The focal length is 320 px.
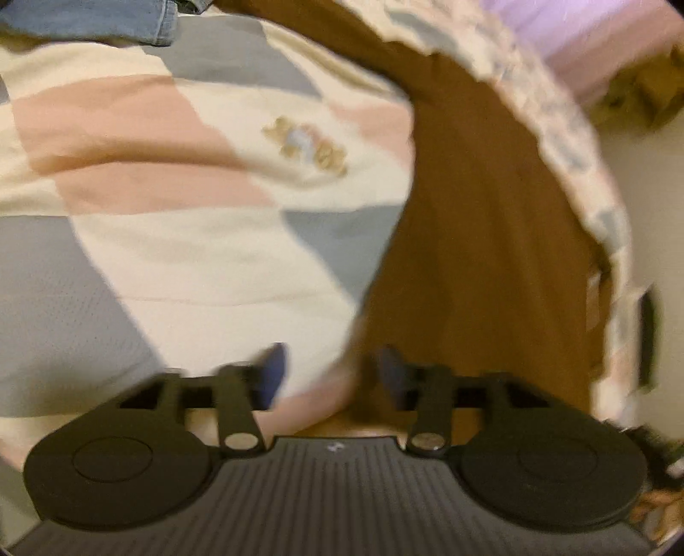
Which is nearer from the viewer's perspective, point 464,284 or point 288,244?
point 288,244

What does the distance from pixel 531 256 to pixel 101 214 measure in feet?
1.278

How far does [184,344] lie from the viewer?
14.8 cm

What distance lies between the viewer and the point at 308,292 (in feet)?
0.613

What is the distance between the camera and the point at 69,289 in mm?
120

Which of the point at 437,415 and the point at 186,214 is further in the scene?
the point at 186,214

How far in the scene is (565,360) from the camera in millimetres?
298

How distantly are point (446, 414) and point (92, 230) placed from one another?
0.606 ft

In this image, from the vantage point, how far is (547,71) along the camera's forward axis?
0.899 m

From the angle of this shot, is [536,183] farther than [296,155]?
Yes

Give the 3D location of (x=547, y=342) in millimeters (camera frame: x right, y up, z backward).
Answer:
(225, -74, -278)

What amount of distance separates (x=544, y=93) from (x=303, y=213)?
101.4cm

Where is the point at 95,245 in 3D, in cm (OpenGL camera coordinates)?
(-13.1, 1.5, -13.3)

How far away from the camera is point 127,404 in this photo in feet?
0.225

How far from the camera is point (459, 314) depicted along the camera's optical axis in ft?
0.745

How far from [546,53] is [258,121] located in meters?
2.089

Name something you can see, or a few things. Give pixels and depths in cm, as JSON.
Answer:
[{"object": "quilt", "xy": [179, 180], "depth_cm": 16.6}, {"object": "brown garment", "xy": [483, 239], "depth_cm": 26.7}]

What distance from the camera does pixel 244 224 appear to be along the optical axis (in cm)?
17.8
